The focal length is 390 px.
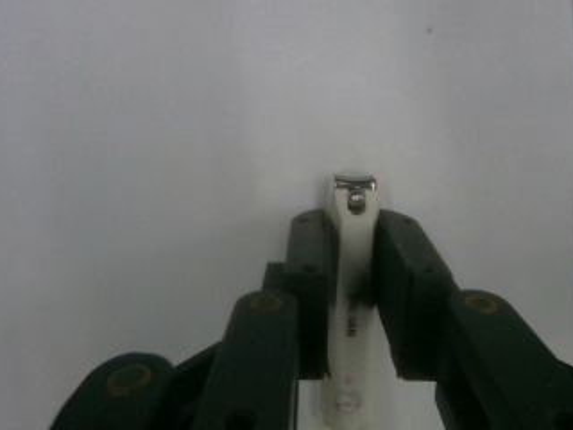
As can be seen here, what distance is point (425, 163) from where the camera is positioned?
104 mm

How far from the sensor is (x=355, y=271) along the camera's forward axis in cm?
8.4

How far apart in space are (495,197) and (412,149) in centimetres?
2.7

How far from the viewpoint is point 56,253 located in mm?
106

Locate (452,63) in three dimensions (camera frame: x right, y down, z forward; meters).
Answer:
(0.045, -0.041, 0.102)

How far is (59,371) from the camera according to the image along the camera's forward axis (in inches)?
4.29

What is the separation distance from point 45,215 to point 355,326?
3.31 inches

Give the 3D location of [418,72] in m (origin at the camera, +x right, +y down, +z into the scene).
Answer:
(0.036, -0.038, 0.103)

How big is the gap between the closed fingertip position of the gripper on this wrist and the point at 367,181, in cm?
2.9

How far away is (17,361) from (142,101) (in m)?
0.08

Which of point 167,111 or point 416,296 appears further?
point 167,111

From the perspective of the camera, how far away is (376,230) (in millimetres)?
84

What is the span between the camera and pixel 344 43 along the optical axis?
10.2 cm

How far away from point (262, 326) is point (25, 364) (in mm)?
85

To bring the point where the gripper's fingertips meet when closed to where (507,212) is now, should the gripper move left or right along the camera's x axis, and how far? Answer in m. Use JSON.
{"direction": "right", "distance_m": 0.046}

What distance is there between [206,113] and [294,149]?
2.5 cm

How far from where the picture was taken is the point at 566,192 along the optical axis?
0.10 m

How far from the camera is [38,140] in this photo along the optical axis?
10.4cm

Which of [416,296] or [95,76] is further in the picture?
[95,76]

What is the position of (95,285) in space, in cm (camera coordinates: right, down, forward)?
(-5.0, 1.9, 10.7)

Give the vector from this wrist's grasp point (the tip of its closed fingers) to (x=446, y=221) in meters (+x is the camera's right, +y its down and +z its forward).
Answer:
(0.028, -0.005, -0.006)

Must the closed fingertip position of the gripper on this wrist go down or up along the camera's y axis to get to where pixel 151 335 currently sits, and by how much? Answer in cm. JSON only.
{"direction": "down", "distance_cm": 2.6}

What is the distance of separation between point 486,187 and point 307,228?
2.23 inches

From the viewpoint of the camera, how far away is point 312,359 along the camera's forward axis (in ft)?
0.23

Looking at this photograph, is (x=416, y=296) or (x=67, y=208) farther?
(x=67, y=208)
